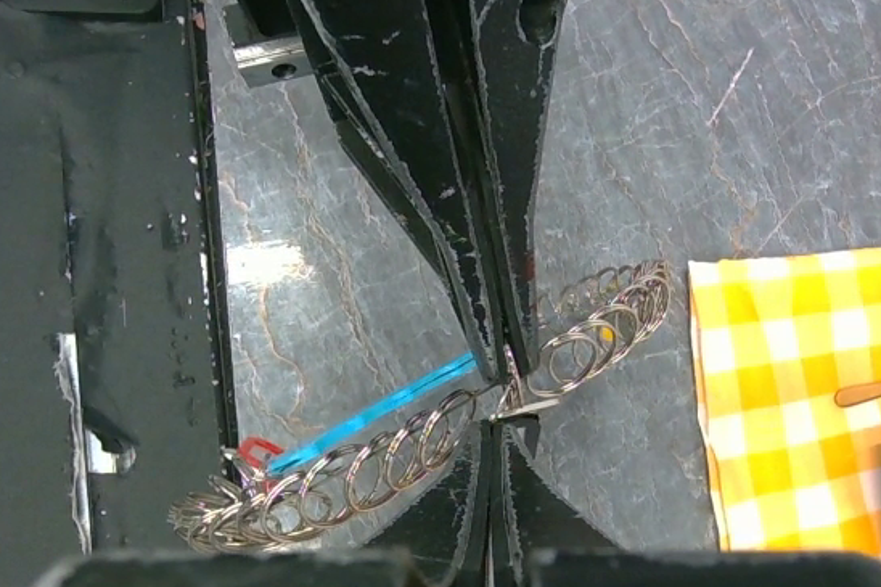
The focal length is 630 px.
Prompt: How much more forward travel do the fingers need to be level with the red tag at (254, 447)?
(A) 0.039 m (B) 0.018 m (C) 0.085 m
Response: C

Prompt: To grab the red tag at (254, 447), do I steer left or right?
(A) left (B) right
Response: A

